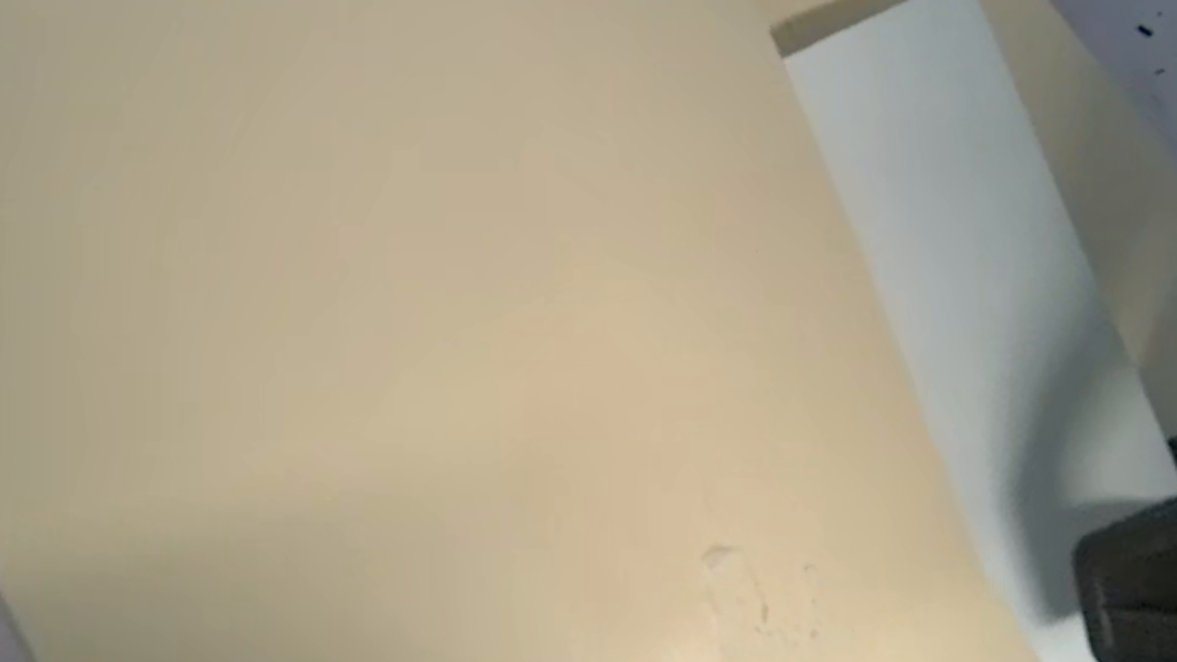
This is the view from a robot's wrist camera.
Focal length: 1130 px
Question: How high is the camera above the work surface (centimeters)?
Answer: The camera is at 10.6 cm.

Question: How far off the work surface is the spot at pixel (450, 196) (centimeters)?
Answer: It's 0.0 cm up.

